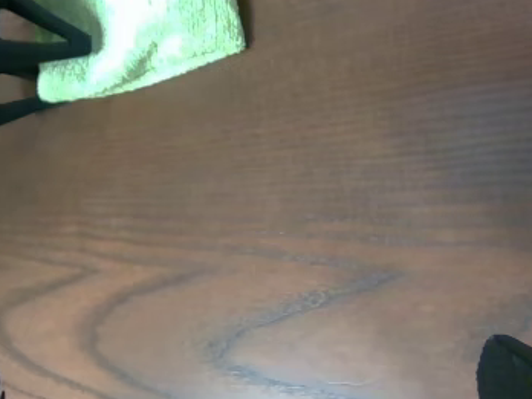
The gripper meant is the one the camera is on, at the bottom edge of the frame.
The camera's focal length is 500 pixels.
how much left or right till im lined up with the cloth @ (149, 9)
From here, 5.2 centimetres to the left.
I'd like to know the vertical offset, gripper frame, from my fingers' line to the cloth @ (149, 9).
Go 4.9 centimetres up.
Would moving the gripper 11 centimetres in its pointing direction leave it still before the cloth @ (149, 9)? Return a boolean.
True
